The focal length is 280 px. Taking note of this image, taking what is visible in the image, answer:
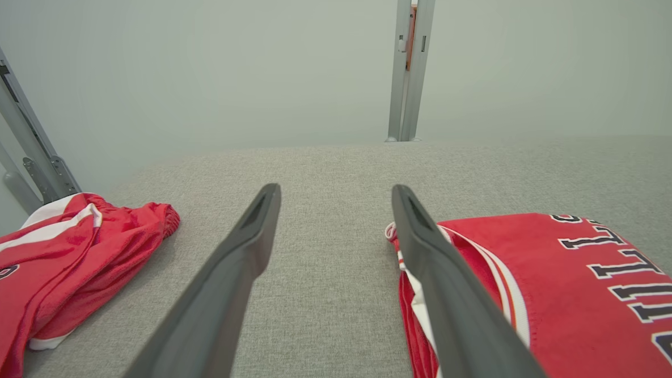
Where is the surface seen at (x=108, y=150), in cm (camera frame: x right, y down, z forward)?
(-65.9, -11.2, 76.6)

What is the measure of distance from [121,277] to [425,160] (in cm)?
37.6

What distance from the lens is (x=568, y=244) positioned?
0.762ft

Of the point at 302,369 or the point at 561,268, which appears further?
the point at 561,268

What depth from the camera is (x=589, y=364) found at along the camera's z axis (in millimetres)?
166

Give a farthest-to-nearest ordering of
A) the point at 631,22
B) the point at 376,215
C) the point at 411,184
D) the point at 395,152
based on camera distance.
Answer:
the point at 631,22 → the point at 395,152 → the point at 411,184 → the point at 376,215

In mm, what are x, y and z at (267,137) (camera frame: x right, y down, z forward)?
(-192, -146, 774)

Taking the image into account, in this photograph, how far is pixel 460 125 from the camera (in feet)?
2.53

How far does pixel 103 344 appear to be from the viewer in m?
0.20

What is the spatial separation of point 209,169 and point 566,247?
42.7 cm

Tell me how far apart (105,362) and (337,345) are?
0.17 metres

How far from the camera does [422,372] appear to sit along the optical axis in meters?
0.18

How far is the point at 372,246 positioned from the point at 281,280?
0.09 m

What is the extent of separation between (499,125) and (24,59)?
124.8 cm

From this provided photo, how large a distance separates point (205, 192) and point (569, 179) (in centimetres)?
46.7

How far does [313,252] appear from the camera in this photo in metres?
0.27

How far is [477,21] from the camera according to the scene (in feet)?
2.05

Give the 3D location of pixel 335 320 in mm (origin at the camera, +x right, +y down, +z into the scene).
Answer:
(0, 100, 213)

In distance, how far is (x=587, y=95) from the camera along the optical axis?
0.73 m

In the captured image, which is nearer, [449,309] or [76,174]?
[449,309]

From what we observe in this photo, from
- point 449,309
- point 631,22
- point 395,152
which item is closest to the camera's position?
point 449,309

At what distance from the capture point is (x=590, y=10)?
615mm

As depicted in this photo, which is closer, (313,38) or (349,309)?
(349,309)
